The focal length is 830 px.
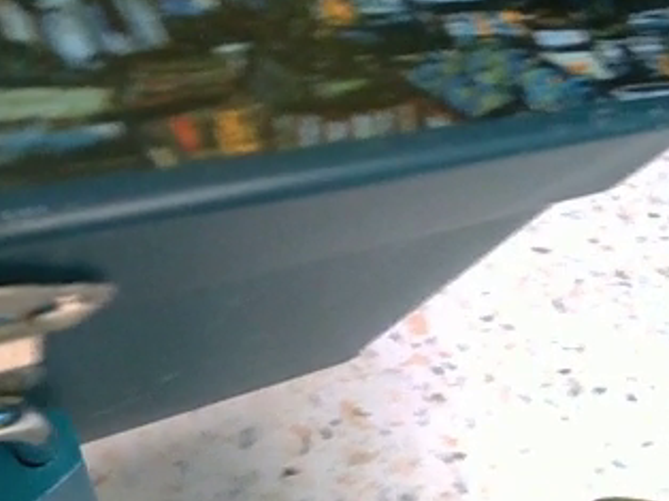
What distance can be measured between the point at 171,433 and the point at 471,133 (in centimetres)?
7.4

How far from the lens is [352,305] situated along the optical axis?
0.364ft

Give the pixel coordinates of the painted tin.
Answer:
(231, 259)

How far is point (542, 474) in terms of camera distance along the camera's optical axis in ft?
0.50

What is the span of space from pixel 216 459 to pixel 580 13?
0.261ft

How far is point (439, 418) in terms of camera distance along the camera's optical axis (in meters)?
0.15

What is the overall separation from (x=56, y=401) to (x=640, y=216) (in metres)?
0.15

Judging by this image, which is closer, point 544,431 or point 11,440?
point 11,440

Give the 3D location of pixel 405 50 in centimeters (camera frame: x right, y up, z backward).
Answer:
(0.6, 1.6, -6.8)

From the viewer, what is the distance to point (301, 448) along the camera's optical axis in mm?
131

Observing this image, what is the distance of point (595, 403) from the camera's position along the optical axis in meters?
0.17

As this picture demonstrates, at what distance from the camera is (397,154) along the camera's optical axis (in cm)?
6.4

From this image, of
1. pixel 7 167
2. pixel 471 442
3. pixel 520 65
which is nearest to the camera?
pixel 7 167

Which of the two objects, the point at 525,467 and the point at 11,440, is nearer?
the point at 11,440

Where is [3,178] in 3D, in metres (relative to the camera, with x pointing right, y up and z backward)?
(-0.020, 0.004, -0.047)

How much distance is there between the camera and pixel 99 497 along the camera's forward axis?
0.368 feet

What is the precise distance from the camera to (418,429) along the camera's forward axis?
5.67 inches

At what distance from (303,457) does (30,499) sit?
0.184 ft
